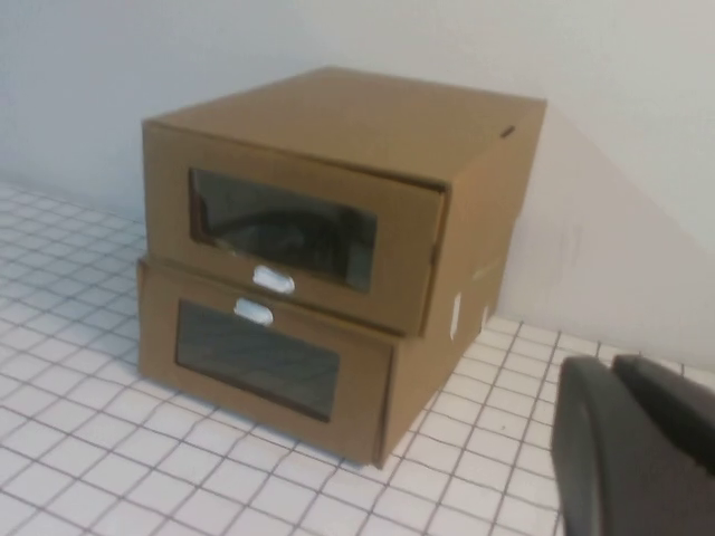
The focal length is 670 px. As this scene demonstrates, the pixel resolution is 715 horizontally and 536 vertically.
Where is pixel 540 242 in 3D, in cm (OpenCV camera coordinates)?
(22.2, -3.8, 78.4)

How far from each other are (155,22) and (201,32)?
69mm

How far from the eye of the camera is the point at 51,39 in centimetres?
94.8

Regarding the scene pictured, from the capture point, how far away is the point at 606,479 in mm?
78

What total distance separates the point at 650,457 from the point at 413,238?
411mm

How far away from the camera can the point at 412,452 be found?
609mm

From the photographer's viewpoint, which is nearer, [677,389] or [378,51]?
[677,389]

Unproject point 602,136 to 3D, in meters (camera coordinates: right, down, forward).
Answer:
(0.265, -0.145, 0.709)

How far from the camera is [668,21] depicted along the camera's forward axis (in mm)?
642

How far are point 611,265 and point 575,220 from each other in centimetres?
6.5

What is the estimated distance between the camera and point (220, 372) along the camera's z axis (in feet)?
2.041

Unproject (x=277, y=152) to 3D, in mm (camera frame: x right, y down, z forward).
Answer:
(-53, -93, 508)

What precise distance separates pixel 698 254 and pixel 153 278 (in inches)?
21.89

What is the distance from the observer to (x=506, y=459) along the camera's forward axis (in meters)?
0.610

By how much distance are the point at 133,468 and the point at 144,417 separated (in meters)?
0.066

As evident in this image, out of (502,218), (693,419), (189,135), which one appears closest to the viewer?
(693,419)

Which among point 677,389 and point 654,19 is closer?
point 677,389

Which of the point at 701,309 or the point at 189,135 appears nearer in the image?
the point at 189,135

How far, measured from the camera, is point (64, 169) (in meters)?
1.042

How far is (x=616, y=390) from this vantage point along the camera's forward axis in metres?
0.098

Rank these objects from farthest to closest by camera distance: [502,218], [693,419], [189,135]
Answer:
[502,218]
[189,135]
[693,419]

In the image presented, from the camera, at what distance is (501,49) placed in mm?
714

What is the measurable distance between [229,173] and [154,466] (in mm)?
254
